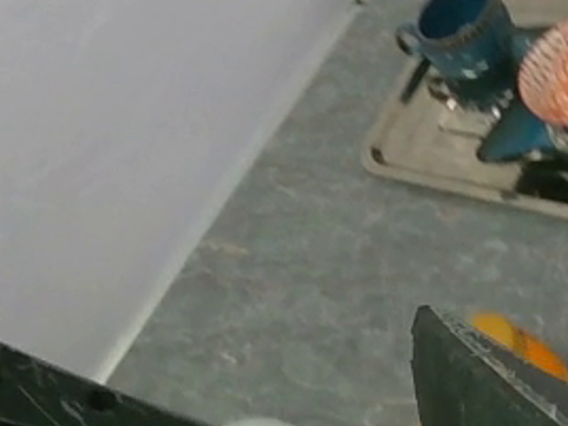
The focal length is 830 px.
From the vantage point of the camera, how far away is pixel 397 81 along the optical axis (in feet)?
2.85

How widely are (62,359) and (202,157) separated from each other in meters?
0.28

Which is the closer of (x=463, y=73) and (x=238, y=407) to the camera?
(x=238, y=407)

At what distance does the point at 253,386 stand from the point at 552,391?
2.214ft

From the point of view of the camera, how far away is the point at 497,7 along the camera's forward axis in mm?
781

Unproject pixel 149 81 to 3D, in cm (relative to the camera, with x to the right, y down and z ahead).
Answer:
(-14.8, -14.3, 89.5)

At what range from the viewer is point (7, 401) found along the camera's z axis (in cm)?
21.2

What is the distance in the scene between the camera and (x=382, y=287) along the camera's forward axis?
2.446 ft

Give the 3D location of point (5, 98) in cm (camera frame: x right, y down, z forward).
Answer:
(-27.3, -11.2, 79.0)

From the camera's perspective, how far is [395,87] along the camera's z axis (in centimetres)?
86.6

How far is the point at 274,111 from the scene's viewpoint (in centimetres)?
96.0

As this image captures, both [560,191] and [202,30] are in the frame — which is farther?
[202,30]

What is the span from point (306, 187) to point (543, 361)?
1.217 ft

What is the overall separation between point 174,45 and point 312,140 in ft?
0.61

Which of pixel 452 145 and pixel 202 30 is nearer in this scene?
pixel 452 145

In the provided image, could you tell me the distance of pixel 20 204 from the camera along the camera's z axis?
830 mm

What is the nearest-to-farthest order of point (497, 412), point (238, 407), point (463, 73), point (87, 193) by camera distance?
point (497, 412) → point (238, 407) → point (463, 73) → point (87, 193)

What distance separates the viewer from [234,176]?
0.94m

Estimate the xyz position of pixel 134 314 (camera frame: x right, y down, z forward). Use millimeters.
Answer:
(-174, 117, 949)

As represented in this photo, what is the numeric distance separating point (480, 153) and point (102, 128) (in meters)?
0.39

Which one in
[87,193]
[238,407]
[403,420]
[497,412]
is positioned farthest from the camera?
[87,193]

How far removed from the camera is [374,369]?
0.70 meters

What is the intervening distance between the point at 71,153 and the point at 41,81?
0.273 ft
